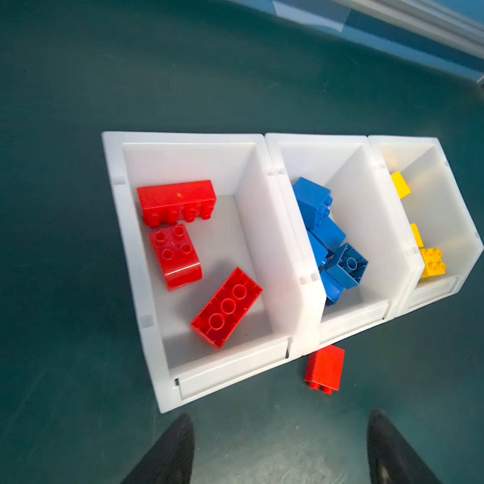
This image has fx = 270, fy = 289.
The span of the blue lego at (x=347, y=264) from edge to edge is 3.7 centimeters.
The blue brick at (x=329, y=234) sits 30.2 centimeters from the camera.
